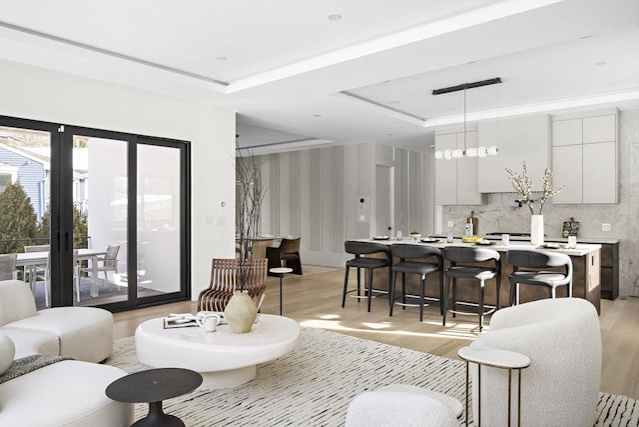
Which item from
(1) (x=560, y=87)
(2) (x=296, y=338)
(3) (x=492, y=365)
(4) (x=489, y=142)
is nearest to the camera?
(3) (x=492, y=365)

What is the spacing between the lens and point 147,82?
5.57 m

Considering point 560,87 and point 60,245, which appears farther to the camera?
point 560,87

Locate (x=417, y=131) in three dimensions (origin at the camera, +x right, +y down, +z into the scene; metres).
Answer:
(1.88, -1.57, 8.96)

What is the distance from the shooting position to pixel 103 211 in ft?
18.6

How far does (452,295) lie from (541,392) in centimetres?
344

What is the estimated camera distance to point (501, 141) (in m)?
7.69

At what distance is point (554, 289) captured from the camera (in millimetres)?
4578

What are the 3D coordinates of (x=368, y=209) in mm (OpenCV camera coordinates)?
(1089, -88, 10305)

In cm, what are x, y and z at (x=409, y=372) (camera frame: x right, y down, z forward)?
(71, 124, 365)

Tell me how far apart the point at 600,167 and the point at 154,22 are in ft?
21.1

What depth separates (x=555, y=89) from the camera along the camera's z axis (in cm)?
645

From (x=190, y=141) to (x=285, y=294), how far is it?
2.65m

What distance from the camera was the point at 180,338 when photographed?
329cm

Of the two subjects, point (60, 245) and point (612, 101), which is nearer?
point (60, 245)

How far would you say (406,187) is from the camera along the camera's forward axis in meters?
11.4

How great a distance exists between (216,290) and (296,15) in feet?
9.53

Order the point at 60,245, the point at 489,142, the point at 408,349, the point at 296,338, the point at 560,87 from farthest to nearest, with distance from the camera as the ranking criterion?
the point at 489,142, the point at 560,87, the point at 60,245, the point at 408,349, the point at 296,338

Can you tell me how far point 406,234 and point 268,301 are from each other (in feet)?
18.0

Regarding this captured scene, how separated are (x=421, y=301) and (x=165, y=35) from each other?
3.84 meters

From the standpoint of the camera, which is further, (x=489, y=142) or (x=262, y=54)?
(x=489, y=142)

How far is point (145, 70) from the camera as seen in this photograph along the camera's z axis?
5184mm

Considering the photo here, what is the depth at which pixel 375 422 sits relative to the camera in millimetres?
2025
